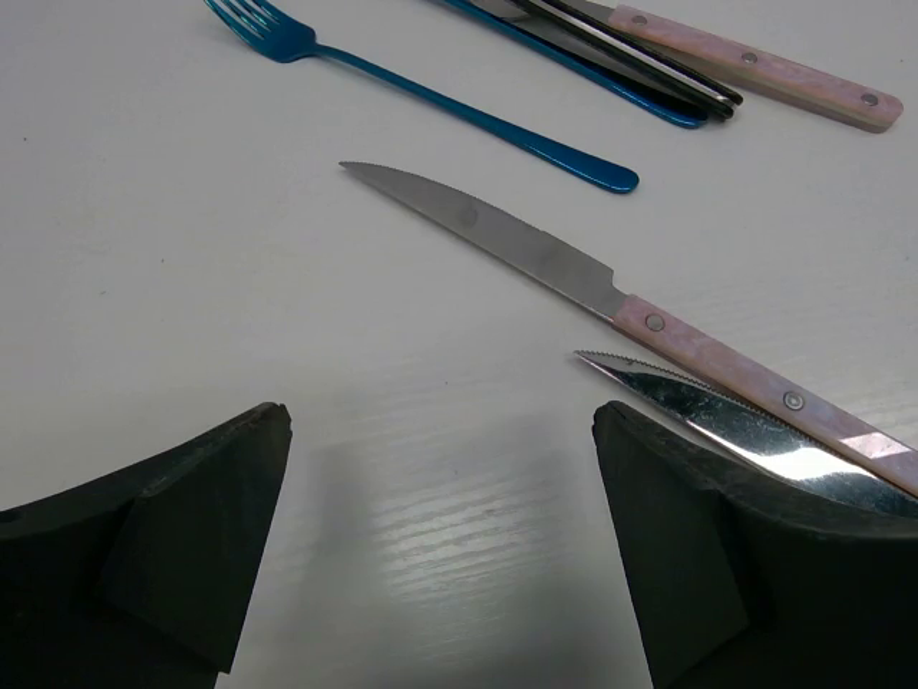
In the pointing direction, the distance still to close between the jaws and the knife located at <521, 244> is 7 cm.
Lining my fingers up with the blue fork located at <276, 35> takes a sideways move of 8 cm left.
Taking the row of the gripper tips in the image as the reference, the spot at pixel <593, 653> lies below it.
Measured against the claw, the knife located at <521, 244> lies right.
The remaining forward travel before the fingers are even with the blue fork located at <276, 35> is 18 cm.
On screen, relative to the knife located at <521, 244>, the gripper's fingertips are lower.
